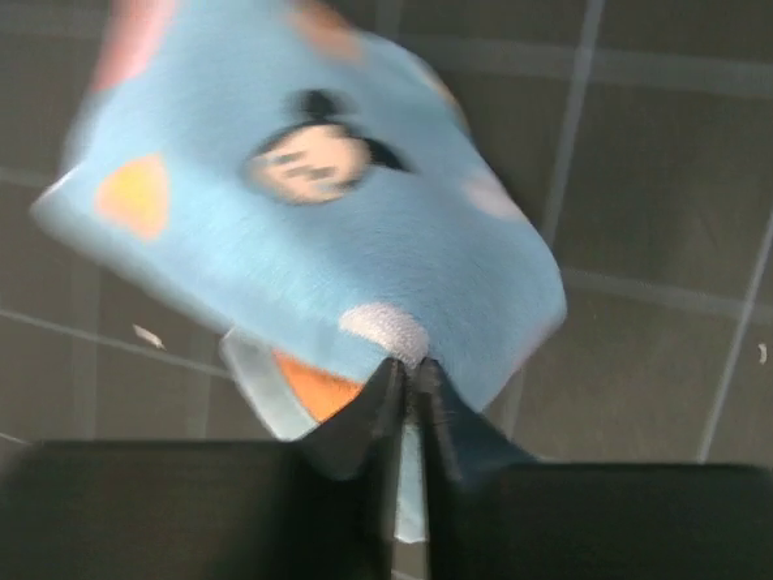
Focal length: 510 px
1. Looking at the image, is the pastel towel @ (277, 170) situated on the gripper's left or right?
Left
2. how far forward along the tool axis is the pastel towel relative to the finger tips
Roughly 7 centimeters
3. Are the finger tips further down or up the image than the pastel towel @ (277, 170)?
Down
